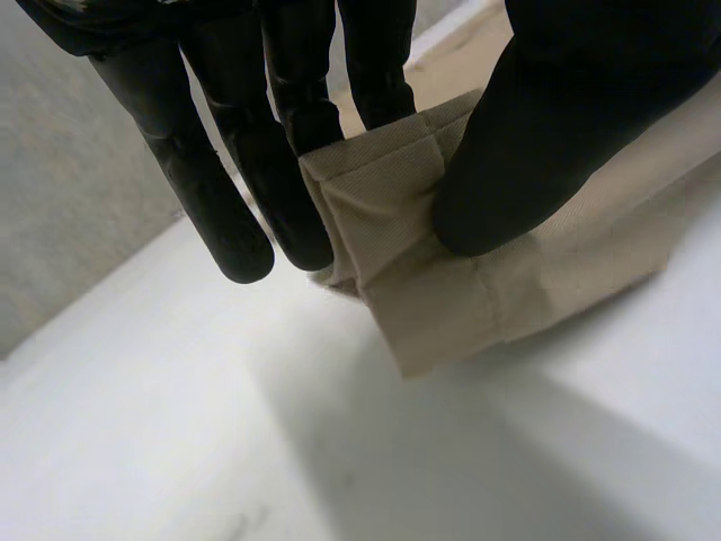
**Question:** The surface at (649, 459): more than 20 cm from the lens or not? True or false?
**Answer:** False.

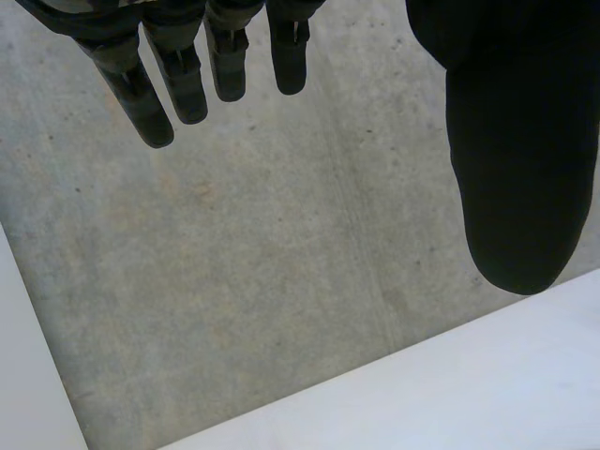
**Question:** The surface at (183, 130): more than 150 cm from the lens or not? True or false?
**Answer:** False.

